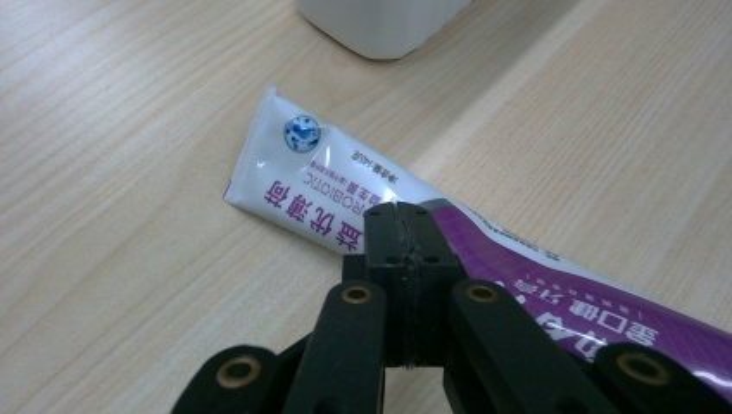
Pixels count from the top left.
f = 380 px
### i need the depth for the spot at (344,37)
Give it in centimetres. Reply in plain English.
Around 16.2 cm.

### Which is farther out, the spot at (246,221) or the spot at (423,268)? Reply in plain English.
The spot at (246,221) is the more distant one.

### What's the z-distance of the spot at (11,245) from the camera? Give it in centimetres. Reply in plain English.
Its depth is about 13.7 cm.

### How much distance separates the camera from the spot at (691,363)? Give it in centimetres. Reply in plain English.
About 8.2 cm.

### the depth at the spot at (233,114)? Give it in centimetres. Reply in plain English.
Close to 15.9 cm.

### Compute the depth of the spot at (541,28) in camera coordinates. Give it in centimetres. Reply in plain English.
Its depth is about 17.6 cm.

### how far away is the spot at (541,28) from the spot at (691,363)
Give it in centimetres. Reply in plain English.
15.2 cm

